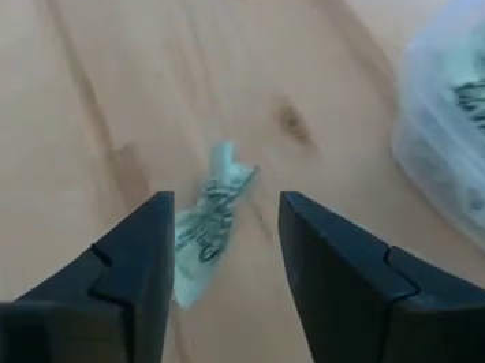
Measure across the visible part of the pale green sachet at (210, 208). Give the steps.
True span ≈ 5.8 cm
Edges: (175, 299), (234, 148)
Span in the image = √((234 − 175)² + (299 − 148)²) = 162 px
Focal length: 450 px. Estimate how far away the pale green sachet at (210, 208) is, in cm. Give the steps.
Depth = focal length × true span ÷ span in the image = 450 × 5.8 ÷ 162 = 16.1 cm
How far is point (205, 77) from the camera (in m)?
0.186
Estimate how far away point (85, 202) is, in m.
0.169
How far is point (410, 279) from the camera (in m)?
0.066
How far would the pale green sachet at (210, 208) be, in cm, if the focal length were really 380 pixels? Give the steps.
Depth = focal length × true span ÷ span in the image = 380 × 5.8 ÷ 162 = 13.6 cm
